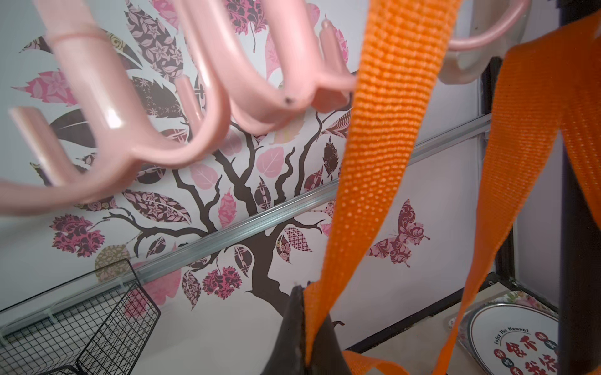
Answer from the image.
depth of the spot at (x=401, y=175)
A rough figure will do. 6 centimeters, roughly.
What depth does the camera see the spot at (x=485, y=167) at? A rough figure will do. Maybe 12 centimeters.
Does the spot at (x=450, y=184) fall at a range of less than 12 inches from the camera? no
